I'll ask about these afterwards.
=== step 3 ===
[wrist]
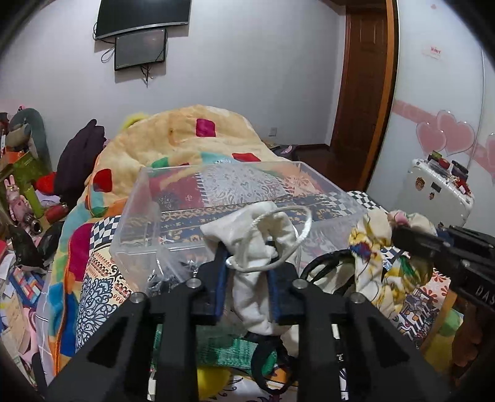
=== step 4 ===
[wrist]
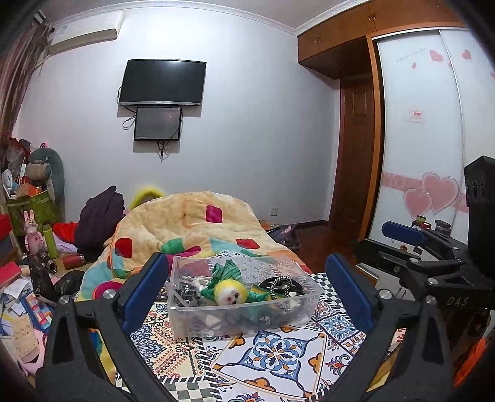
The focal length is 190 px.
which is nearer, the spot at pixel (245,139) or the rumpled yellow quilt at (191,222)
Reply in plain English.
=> Pretty sure it's the rumpled yellow quilt at (191,222).
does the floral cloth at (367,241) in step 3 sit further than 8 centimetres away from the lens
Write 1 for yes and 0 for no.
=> 1
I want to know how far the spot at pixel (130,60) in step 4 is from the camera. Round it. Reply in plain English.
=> 105 centimetres from the camera.
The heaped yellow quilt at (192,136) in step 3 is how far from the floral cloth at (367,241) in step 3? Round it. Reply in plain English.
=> My estimate is 71 centimetres.
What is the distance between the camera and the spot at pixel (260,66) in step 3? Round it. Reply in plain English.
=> Roughly 140 centimetres from the viewpoint.
